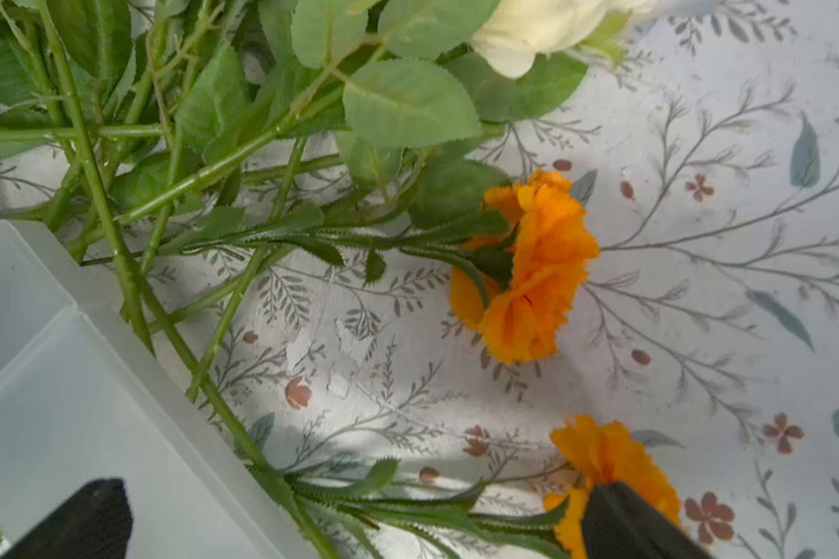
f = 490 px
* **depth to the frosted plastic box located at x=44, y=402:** 17 cm
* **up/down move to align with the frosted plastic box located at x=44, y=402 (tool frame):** Down by 4 cm
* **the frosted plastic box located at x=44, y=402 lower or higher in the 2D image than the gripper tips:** Higher
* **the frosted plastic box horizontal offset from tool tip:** Left by 11 cm
